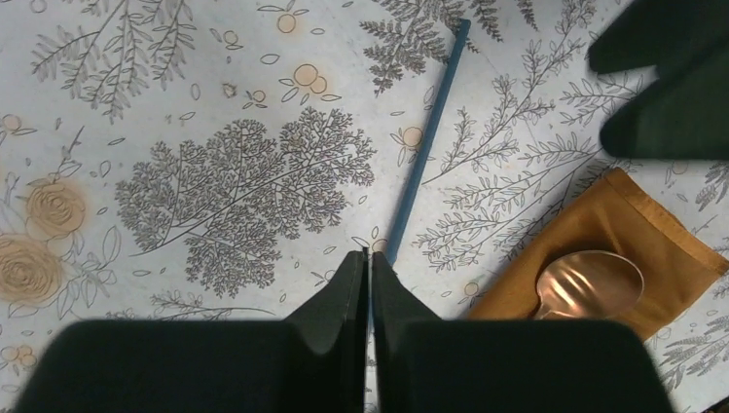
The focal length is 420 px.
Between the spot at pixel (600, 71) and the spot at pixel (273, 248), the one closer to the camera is the spot at pixel (600, 71).
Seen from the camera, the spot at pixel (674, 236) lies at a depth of 19.8 cm.
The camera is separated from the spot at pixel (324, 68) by 19.9 cm.
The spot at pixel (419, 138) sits 21.1 cm from the camera.
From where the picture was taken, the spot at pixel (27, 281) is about 22.1 cm away.
